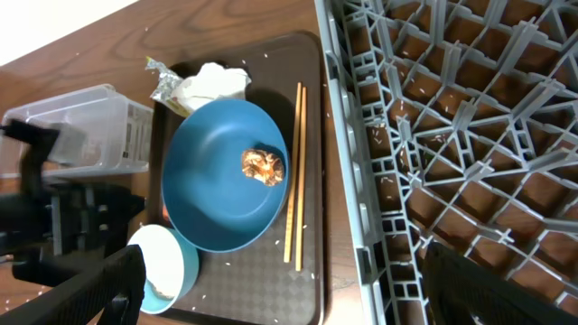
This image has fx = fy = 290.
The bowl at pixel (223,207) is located 34.8cm from the end effector's fingertips.
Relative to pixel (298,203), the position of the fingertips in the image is lower.
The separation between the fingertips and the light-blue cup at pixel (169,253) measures 37.8cm.
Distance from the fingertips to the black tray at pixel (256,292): 32.7cm.
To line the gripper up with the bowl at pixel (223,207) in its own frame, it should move 9.4cm to the left and 16.8cm down.
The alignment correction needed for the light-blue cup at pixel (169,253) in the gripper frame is 17.0cm to the left and 22.3cm down.
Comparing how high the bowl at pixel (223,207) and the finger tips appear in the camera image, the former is higher.
